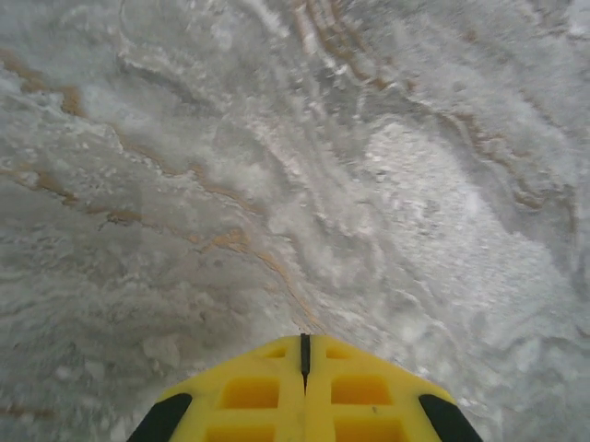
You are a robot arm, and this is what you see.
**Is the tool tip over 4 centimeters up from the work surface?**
no

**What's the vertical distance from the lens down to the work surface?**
It's 10 centimeters up.

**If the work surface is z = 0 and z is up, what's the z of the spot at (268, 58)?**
Its height is 0 centimeters.

